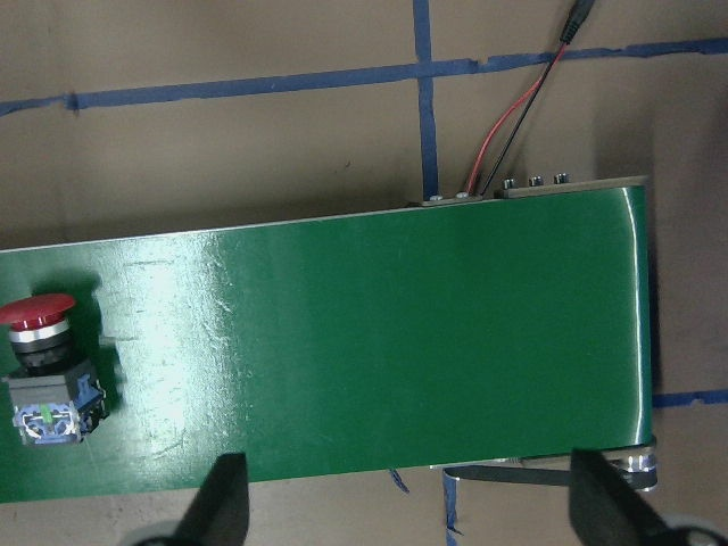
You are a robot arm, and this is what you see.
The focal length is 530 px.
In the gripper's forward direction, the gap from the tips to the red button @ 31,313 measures 12 cm.
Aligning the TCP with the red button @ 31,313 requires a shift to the left.
